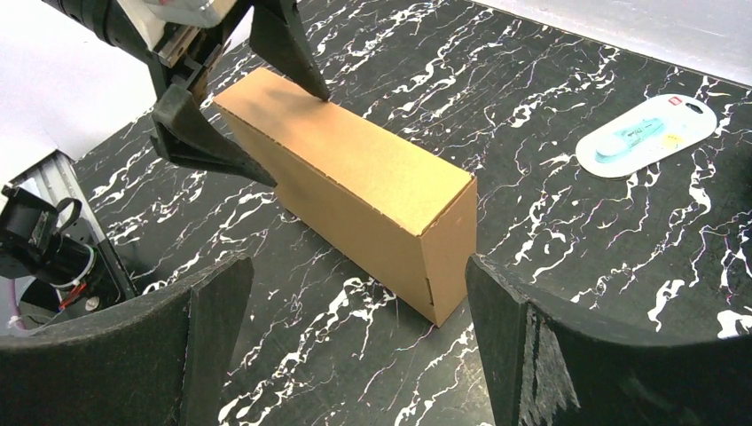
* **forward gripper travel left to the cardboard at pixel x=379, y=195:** 9.8 cm
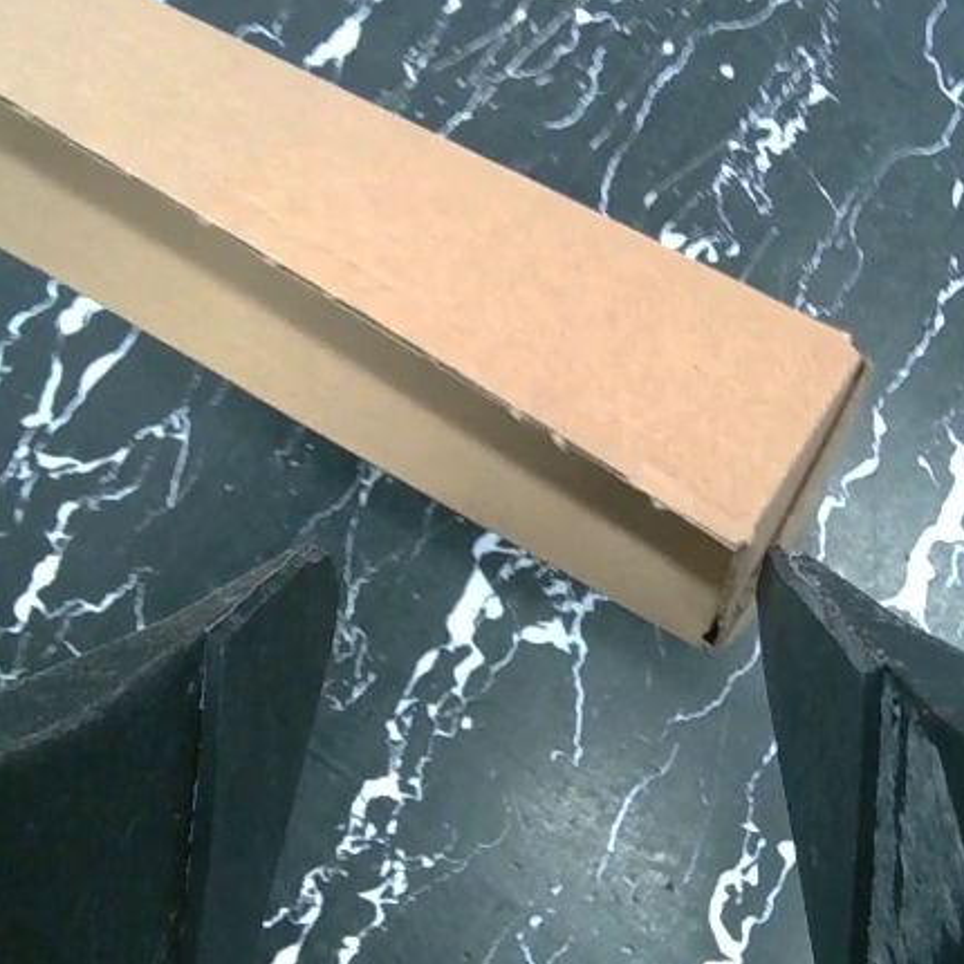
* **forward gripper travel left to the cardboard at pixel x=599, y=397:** 2.2 cm
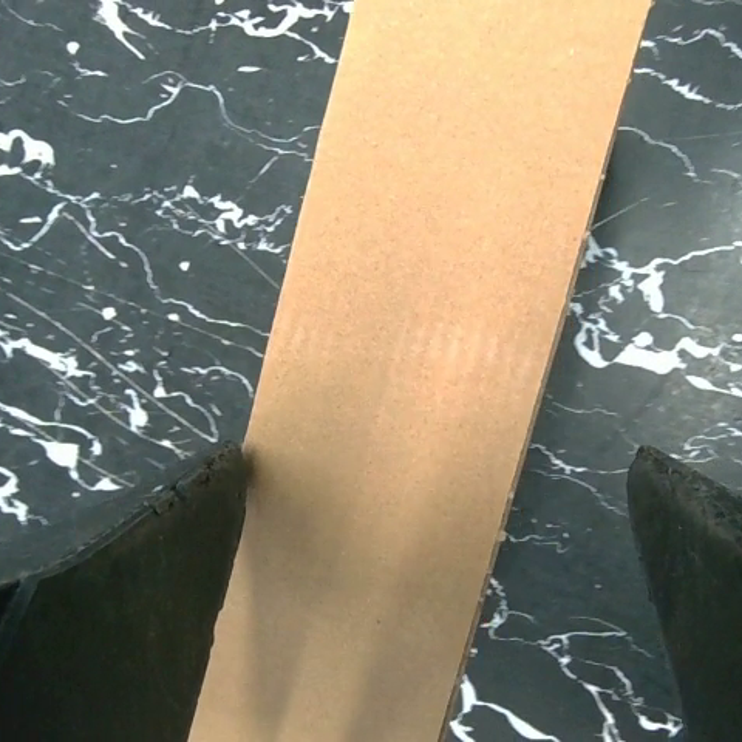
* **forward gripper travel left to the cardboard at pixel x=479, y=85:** 5.1 cm
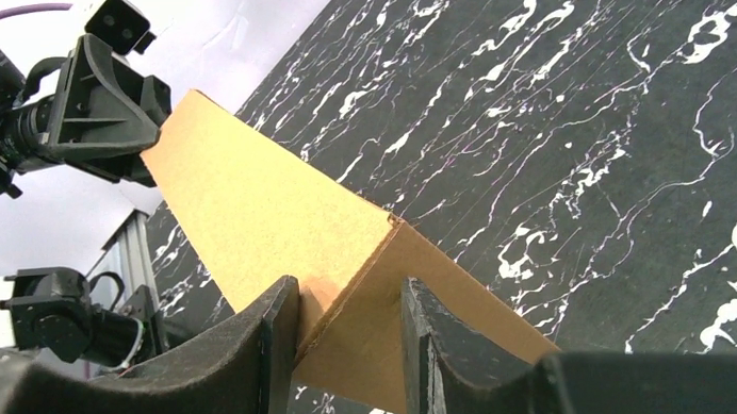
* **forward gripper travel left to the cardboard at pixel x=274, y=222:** 3.4 cm
